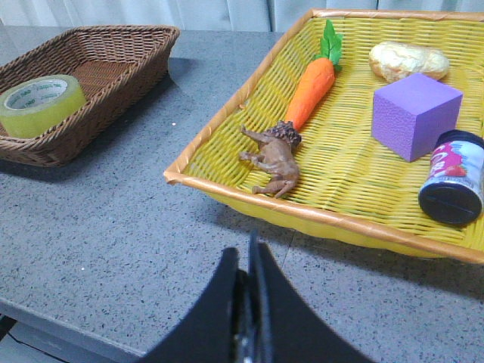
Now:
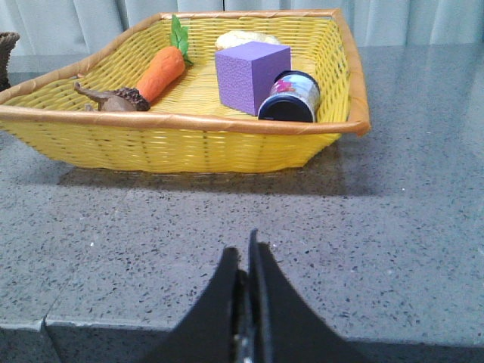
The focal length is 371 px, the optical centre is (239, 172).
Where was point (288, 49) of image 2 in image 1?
[460, 96]
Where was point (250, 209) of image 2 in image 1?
[403, 303]
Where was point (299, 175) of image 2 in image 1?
[455, 264]
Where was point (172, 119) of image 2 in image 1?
[343, 223]
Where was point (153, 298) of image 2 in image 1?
out of view
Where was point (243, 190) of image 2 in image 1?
[396, 273]
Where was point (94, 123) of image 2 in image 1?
[273, 209]
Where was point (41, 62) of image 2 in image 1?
[190, 41]
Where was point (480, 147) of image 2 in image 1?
out of view
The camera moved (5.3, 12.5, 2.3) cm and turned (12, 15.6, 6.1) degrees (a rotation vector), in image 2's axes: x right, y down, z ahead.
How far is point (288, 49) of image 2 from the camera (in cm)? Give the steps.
In image 1: (460, 96)
Lens distortion: small
Corrected for the turn = (460, 96) rotated by (-12, -15.6, -6.1) degrees = (332, 164)
Shift in y = 164 - 49 = 115 px
Pixels from centre = 164 - 172 = -8 px
Depth = (focal length * move down - pixels from centre * move ahead) / shift = (371 * 12.5 - (-8) * 2.3) / 115 = (4637.5 - (-18.4)) / 115 = 4655.9 / 115 = 40.5 cm
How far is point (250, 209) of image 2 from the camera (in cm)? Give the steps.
In image 1: (403, 303)
Lens distortion: small
Corrected for the turn = (403, 303) rotated by (-12, -15.6, -6.1) degrees = (319, 369)
Shift in y = 369 - 209 = 160 px
Pixels from centre = 369 - 172 = 197 px
Depth = (focal length * move down - pixels from centre * move ahead) / shift = (371 * 12.5 - 197 * 2.3) / 160 = (4637.5 - 453.1) / 160 = 4184.4 / 160 = 26.2 cm
